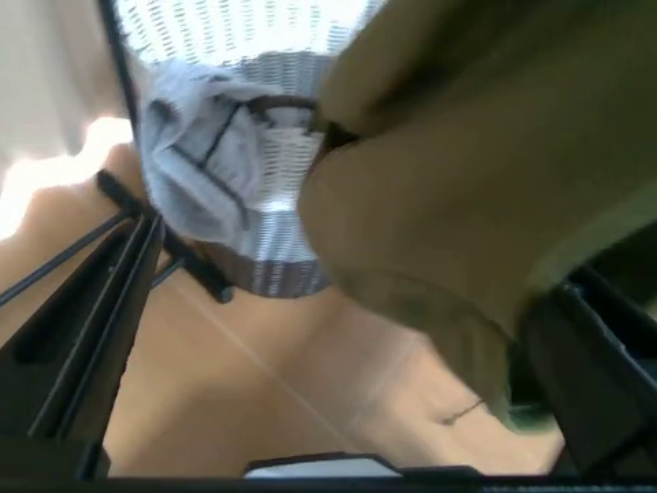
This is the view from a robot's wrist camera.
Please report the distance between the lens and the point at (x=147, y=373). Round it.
76 centimetres

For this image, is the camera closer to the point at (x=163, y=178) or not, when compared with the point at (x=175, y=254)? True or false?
true

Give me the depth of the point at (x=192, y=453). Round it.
71 centimetres

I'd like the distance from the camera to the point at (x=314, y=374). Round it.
82 centimetres

